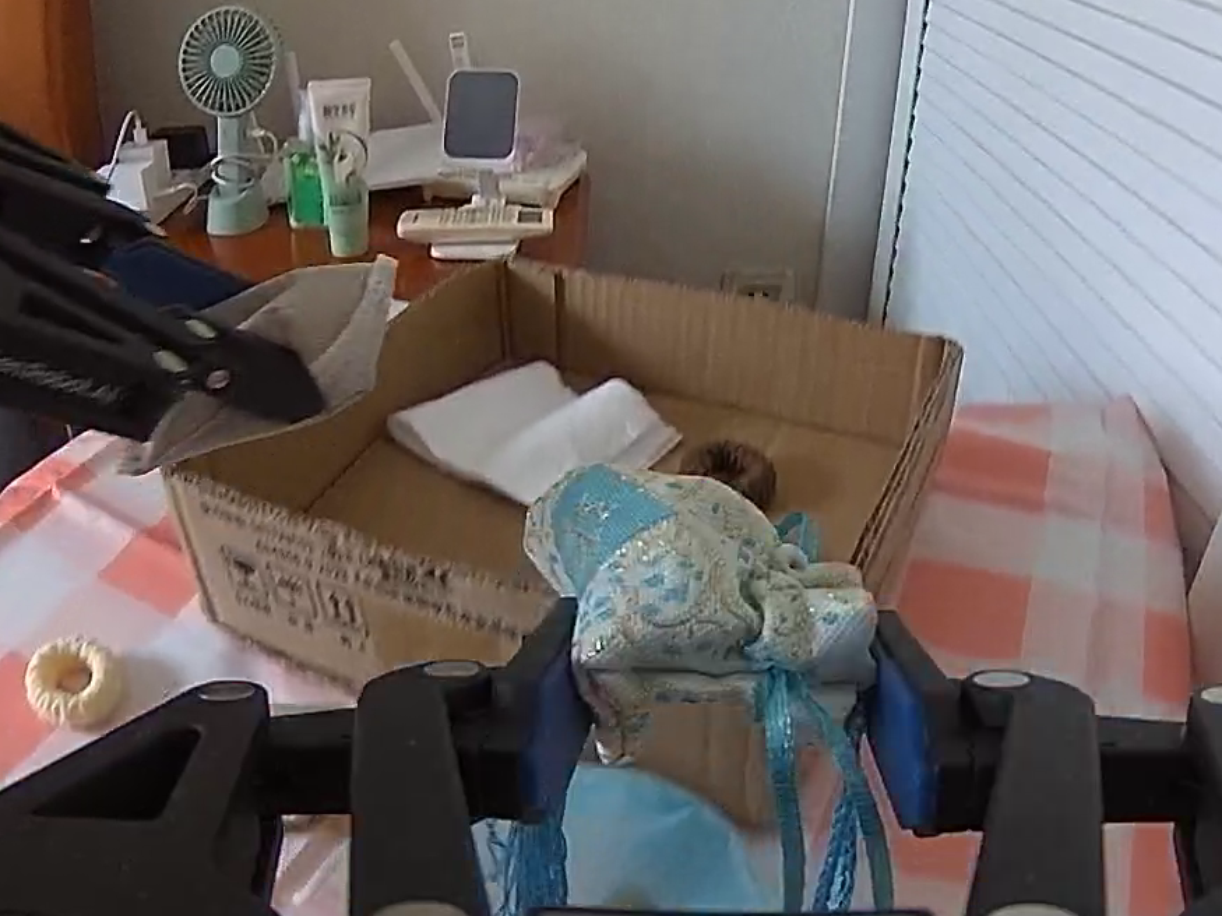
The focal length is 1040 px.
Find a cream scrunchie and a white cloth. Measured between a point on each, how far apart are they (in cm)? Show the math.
Cream scrunchie: pixel (76, 684), depth ≈ 34.5 cm
White cloth: pixel (529, 430), depth ≈ 47.6 cm
Offset in the image plane ≈ 19.6 cm
Depth offset = 47.6 - 34.5 = 13.1 cm
Distance = √(offset in the image plane² + depth offset²) = √(19.6² + 13.1²) = 23.6 cm
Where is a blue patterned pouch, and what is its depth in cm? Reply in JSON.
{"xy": [683, 584], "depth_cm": 13.2}
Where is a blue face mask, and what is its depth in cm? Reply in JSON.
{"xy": [655, 842], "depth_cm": 26.4}
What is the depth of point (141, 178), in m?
0.841
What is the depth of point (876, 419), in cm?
51.9
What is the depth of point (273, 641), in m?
0.370
